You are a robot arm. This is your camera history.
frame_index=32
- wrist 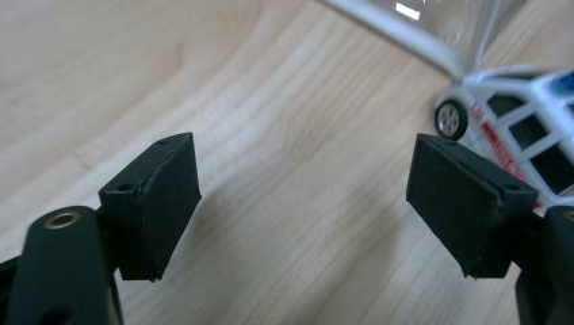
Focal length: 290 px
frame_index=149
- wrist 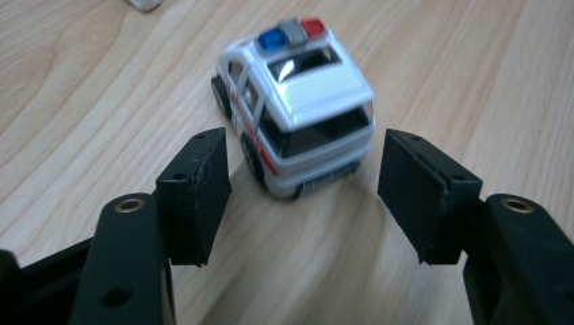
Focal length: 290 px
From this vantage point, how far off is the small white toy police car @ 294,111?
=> 85 mm
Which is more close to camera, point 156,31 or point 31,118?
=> point 31,118
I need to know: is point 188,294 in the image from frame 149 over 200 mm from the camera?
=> no
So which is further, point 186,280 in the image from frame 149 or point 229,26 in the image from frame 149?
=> point 229,26 in the image from frame 149
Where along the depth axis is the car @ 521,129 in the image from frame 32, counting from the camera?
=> 98 mm
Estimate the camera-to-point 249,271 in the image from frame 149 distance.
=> 98 mm
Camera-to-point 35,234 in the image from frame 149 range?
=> 97 mm
